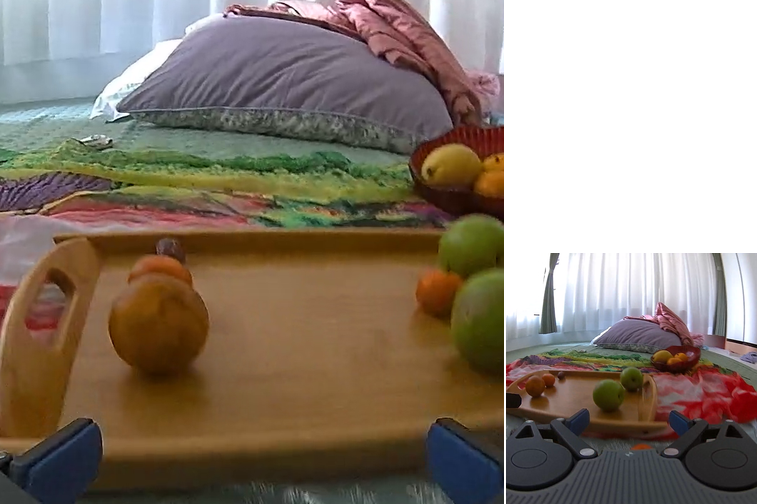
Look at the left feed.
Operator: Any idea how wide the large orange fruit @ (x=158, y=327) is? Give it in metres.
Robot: I'd put it at 0.050 metres.
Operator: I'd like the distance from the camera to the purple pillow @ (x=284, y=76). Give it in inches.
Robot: About 38.2 inches.
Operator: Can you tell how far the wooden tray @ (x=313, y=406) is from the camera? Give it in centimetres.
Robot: Somewhere near 26.5 centimetres.
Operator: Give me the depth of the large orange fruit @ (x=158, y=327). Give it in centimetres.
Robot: Estimated at 25.7 centimetres.
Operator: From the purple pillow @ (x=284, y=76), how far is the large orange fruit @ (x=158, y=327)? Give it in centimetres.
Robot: Around 84.1 centimetres.
